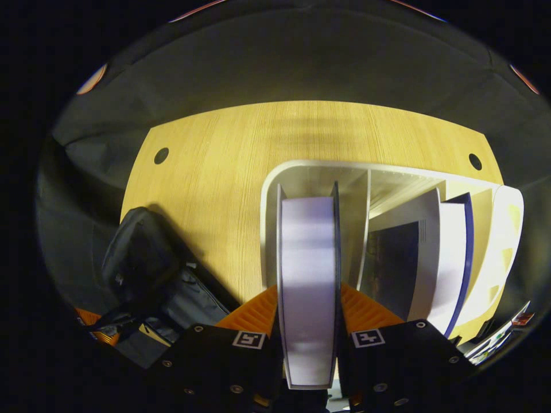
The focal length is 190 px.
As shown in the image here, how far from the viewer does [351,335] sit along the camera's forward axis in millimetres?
59

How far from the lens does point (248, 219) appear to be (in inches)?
13.42

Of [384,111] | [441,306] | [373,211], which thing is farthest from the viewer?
[384,111]

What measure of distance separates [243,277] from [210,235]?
11.4 cm

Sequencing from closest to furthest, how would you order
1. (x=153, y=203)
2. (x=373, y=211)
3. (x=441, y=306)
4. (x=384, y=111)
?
(x=441, y=306) < (x=373, y=211) < (x=384, y=111) < (x=153, y=203)

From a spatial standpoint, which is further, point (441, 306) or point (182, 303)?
point (182, 303)

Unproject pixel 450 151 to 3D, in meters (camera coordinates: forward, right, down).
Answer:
(0.281, 0.430, -0.167)

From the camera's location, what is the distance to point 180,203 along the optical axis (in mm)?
386

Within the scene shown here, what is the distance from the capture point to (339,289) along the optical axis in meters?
0.098

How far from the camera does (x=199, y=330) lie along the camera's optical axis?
0.067m

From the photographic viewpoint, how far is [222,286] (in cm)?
31.8

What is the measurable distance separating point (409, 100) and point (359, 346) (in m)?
0.484

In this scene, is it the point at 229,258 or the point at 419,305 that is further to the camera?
the point at 229,258

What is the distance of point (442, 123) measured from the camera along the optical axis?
297mm

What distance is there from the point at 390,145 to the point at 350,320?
38.4 centimetres

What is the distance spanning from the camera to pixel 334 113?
1.177ft

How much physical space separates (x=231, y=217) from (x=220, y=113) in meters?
0.335

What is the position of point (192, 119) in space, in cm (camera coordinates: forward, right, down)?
(46.0, -26.4, -29.8)

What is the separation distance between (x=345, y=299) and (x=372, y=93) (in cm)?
42.8

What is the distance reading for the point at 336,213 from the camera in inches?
4.51

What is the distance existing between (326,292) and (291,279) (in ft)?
0.079

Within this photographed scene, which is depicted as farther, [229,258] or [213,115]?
[213,115]

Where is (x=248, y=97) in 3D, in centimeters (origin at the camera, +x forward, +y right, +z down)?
(37.7, -7.8, -30.3)
